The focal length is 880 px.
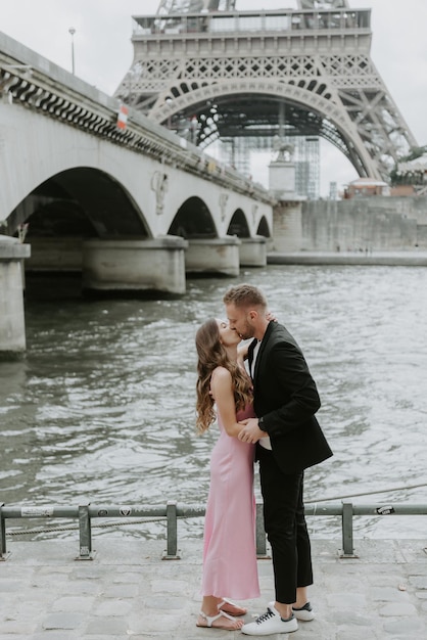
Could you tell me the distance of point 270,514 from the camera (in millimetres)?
4023

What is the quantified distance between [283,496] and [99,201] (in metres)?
22.4

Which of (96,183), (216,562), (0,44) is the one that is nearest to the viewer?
(216,562)

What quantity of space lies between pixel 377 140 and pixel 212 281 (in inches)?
1326

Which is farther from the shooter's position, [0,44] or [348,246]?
[348,246]

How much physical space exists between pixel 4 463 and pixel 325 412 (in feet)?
13.5

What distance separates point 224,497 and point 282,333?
81 centimetres

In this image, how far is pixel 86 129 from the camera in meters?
19.9

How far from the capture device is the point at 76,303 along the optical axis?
25.8 meters

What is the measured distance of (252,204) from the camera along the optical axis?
50.6 meters

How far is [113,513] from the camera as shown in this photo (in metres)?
4.80

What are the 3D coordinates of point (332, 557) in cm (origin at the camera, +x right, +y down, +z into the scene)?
(67, 133, 491)

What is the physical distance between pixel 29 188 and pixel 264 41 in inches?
2052

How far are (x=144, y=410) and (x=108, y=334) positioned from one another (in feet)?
25.2

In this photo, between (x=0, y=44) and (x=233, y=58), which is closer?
(x=0, y=44)

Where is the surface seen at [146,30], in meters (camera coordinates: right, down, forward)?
(-4.98, -21.56, 65.19)

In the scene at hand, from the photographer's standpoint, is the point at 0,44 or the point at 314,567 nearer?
the point at 314,567

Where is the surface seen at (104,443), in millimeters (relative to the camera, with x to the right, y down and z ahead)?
(-1137, 1286, 9148)

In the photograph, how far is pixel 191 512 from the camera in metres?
4.80

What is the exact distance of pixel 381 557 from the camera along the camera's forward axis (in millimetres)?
4879

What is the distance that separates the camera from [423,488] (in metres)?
7.85

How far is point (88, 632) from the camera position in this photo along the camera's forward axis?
156 inches

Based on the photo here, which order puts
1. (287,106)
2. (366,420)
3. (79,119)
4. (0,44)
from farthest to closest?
(287,106), (79,119), (0,44), (366,420)
